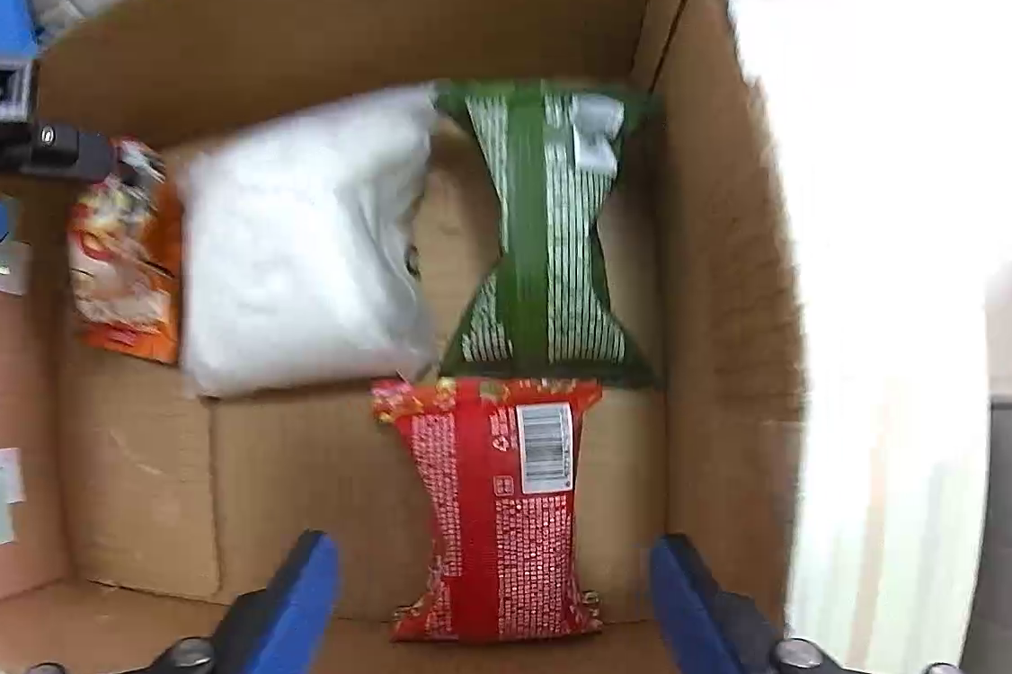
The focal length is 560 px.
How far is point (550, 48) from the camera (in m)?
0.19
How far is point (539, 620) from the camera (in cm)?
18.7
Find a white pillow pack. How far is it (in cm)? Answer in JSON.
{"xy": [298, 287], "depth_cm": 17.2}
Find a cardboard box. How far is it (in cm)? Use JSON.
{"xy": [164, 501], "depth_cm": 23.2}
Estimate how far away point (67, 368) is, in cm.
24.0
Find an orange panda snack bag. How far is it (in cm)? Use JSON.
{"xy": [124, 230], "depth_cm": 19.5}
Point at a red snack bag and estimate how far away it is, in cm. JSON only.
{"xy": [493, 449], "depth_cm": 18.4}
